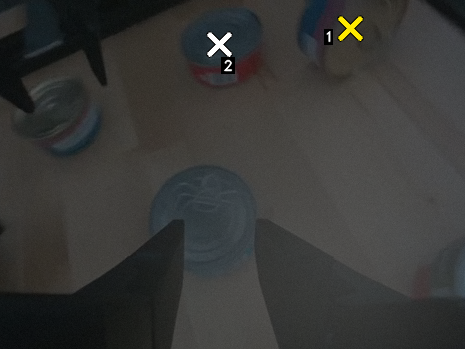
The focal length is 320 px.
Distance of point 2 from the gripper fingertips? Straight-line range from the fingertips to point 2: 26.4 centimetres.
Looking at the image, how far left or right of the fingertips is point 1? The side offset from the fingertips to point 1 works out to 11.9 centimetres to the right.
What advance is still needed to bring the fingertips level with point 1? Only counting the approach direction, point 1 is forward of the fingertip plane by 18.9 centimetres.
